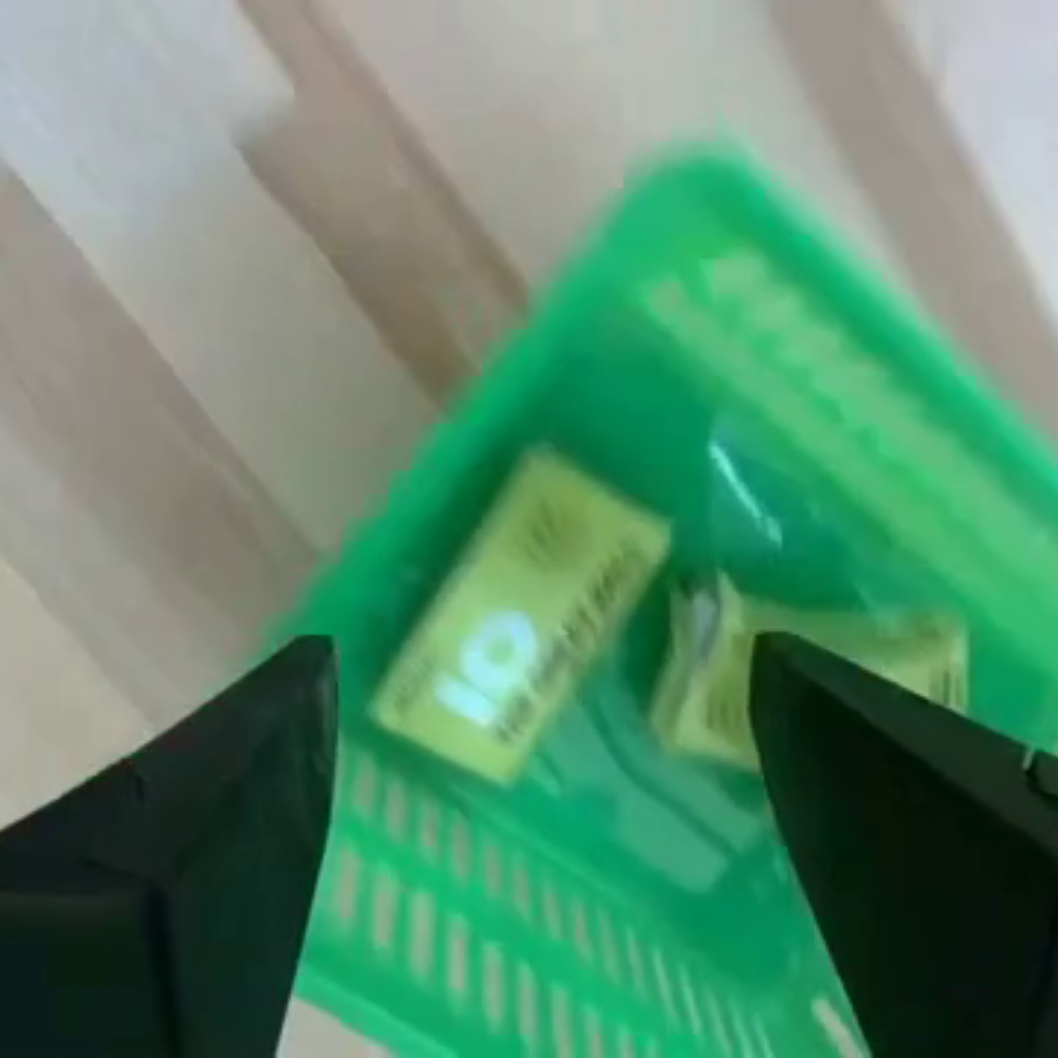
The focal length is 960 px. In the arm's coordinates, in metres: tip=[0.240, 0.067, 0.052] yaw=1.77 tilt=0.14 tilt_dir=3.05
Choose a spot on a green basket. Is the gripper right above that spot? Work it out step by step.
Green basket: pixel (777, 589)
Spot straight below the gripper: (533, 578)
Error right in the image: about 0.047 m
Error up in the image: about -0.008 m
Image right, in the arm's axes = (cos(yaw), sin(yaw)) = (cos(1.77), sin(1.77)) = (-0.198, 0.980)
Image up, in the arm's axes = (-sin(yaw), cos(yaw)) = (-0.980, -0.198)
Move = error right * image right + error up * image up = 0.047 * (-0.198, 0.980) + (-0.008) * (-0.980, -0.198) = (-0.001, 0.048) m
Goal = tip + move = (0.240, 0.067) + (-0.001, 0.048) = (0.239, 0.115) m
Distance to move = sqrt((-0.001)^2 + 0.048^2) = 0.048 m
Lined up (within 0.02 m)? 0.048 >= 0.02, so no
